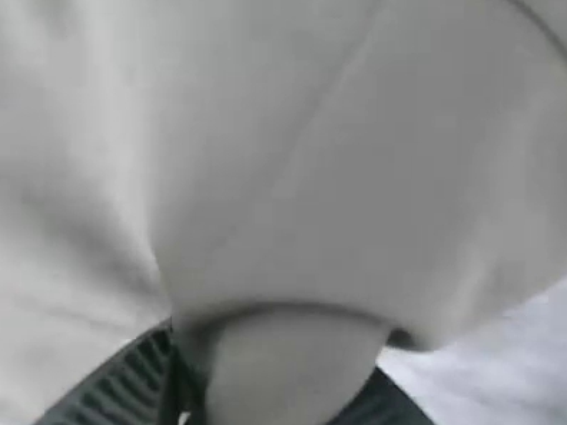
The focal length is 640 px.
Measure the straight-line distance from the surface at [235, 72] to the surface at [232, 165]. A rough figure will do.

0.02 m

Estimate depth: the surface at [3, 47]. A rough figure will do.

0.15 m

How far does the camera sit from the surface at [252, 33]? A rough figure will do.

0.15 m

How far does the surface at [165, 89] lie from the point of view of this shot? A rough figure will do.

0.15 m

